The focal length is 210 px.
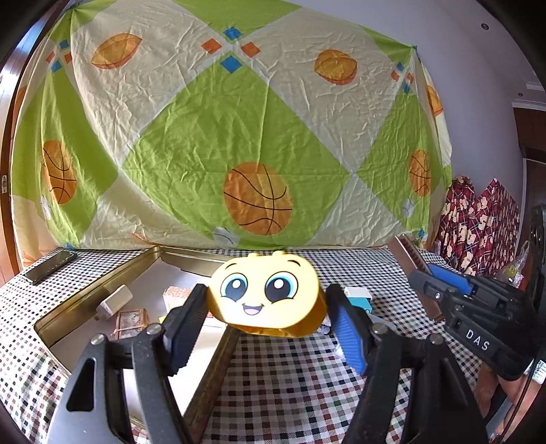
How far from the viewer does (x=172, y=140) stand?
367 millimetres

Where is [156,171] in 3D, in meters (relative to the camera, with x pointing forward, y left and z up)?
(0.377, 0.240, 0.108)

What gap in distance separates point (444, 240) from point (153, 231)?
999mm

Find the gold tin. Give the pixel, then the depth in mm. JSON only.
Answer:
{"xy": [101, 283], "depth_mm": 207}

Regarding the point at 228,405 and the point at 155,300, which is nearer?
the point at 228,405

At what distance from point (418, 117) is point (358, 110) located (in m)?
0.287

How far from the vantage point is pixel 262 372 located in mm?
171

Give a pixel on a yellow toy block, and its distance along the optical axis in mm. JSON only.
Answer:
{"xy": [268, 295], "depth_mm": 95}

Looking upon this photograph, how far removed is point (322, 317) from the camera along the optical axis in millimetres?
94

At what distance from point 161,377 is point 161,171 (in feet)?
1.367

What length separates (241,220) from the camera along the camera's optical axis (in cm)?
44.5

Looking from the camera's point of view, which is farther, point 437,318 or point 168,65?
point 168,65

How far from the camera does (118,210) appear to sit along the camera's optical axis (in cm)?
38.0

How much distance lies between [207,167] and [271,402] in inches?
15.90

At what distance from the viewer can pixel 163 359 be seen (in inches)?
2.30

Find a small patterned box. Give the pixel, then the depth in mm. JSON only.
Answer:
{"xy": [131, 321], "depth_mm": 179}

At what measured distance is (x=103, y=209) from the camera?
363 millimetres

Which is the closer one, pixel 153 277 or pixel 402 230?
pixel 153 277

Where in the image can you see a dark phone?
(51, 266)

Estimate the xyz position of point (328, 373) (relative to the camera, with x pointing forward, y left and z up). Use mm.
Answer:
(172, -60, -157)

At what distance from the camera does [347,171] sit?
49.0 cm
